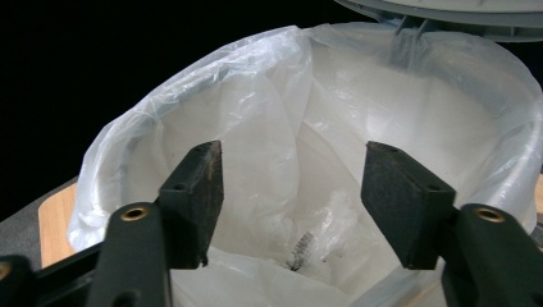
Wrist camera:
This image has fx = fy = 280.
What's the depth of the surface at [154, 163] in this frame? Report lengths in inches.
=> 7.4 inches
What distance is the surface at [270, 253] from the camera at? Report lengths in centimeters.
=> 28.3 centimeters
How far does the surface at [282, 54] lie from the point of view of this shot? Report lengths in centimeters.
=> 21.3 centimeters
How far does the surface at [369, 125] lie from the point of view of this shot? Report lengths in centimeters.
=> 22.5 centimeters
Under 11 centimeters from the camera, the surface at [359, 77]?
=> no
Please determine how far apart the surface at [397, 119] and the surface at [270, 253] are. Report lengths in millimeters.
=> 176 millimeters
